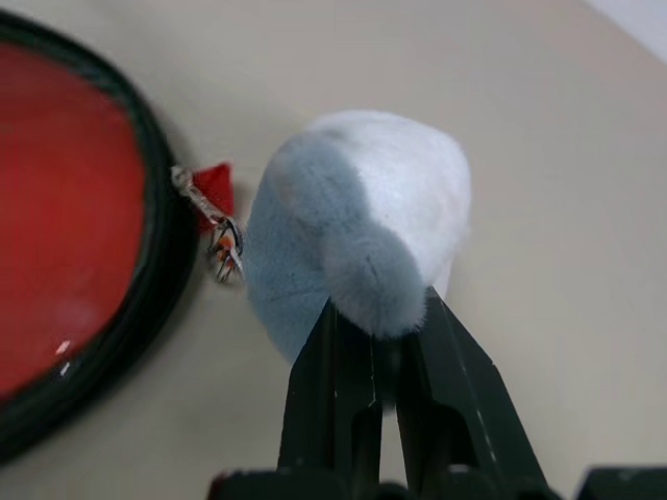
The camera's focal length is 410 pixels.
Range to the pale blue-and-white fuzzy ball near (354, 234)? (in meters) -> 0.071 m
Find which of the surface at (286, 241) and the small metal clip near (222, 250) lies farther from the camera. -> the small metal clip near (222, 250)
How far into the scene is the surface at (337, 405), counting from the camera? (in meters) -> 0.061 m
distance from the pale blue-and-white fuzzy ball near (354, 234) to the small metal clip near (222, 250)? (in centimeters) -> 11.7 cm
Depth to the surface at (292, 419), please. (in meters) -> 0.063 m
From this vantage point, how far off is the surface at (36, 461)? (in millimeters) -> 133 mm
